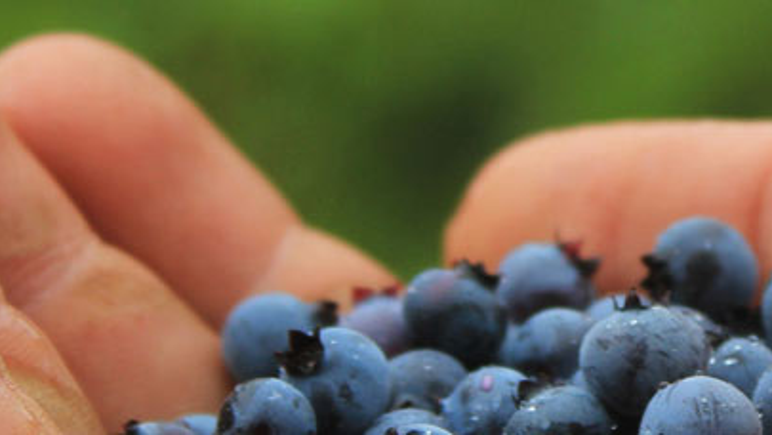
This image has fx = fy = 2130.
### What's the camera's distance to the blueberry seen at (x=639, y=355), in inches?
About 7.0 in.

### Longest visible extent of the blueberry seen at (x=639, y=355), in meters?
About 0.011 m, I think.

